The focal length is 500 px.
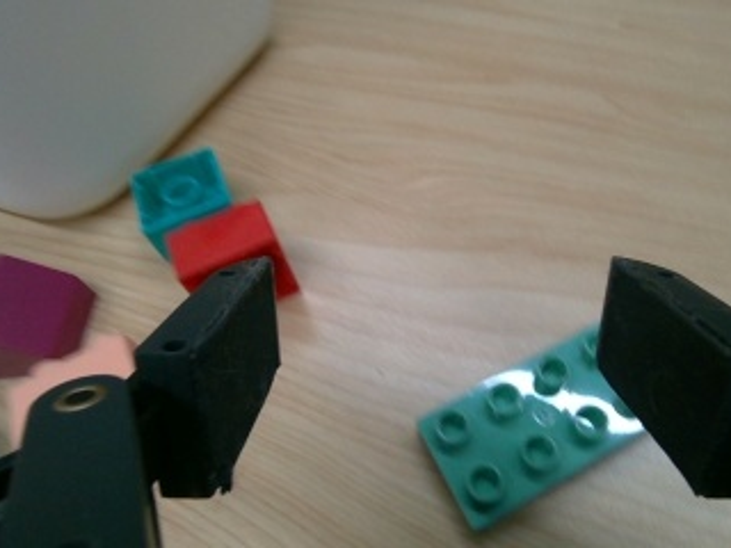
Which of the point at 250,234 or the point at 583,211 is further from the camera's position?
the point at 583,211

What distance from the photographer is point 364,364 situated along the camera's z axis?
6.22 inches

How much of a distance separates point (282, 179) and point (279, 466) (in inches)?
4.60

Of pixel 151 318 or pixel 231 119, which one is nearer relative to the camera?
pixel 151 318

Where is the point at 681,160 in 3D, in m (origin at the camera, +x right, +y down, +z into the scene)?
(0.125, -0.045, 0.187)

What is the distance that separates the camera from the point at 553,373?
13.5 centimetres

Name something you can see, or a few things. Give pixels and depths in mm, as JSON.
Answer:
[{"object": "flat green plate", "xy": [533, 421], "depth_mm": 130}, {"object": "teal brick", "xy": [179, 192], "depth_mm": 190}, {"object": "red brick", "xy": [227, 245], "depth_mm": 153}, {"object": "pink brick", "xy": [101, 359], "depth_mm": 131}, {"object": "purple brick", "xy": [1, 309], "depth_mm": 161}]

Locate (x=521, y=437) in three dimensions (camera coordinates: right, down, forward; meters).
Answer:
(0.041, 0.043, 0.128)

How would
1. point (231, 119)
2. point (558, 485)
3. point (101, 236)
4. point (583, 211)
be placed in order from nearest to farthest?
point (558, 485), point (583, 211), point (101, 236), point (231, 119)

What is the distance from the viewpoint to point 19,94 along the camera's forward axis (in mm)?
164

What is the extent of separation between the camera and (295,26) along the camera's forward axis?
0.918ft

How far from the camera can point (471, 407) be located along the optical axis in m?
0.13

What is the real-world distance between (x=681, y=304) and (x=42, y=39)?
7.46 inches

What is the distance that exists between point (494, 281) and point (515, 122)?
0.08 m

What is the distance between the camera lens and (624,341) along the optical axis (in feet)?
0.29

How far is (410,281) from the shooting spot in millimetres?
173

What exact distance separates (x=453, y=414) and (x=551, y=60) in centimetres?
18.6

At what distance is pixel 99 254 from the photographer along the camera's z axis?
0.659ft
